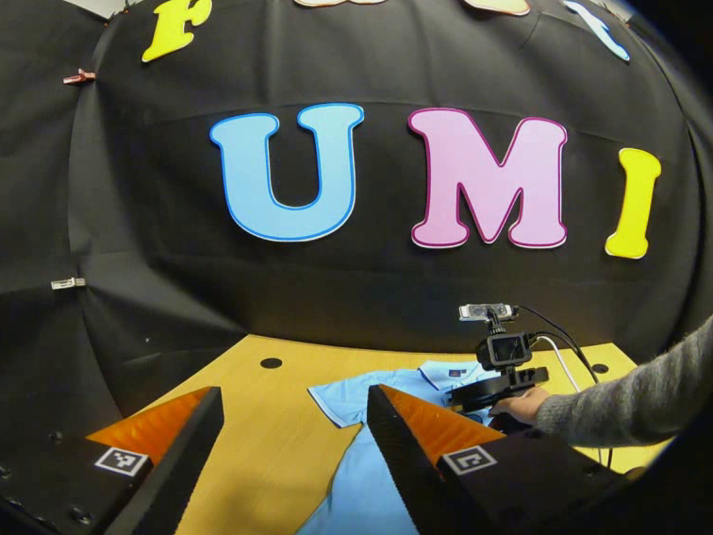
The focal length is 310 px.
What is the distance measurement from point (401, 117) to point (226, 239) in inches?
18.85

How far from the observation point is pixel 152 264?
653mm

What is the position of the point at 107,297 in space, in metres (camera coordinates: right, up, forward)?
(-0.633, -0.099, 0.580)

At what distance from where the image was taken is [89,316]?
0.55 metres

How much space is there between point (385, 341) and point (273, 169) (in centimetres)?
52.5

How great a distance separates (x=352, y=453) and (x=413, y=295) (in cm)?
38.6

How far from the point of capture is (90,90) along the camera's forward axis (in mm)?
443

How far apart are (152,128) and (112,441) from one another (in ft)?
2.58

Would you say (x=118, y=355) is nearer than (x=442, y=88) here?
No

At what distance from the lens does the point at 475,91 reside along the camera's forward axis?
0.48 meters

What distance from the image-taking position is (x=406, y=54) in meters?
0.47

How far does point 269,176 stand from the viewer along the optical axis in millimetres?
569

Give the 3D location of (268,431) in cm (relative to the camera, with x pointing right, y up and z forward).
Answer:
(-12.7, -30.7, 41.1)

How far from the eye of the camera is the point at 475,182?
0.54 metres

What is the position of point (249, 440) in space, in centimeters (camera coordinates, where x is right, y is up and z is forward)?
(-15.0, -31.3, 38.2)

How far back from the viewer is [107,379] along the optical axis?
0.59 m

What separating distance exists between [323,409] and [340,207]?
1.442 ft

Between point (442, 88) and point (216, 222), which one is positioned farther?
point (216, 222)

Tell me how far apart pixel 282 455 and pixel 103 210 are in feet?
2.48

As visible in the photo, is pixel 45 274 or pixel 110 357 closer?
pixel 45 274

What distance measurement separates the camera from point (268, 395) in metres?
0.51
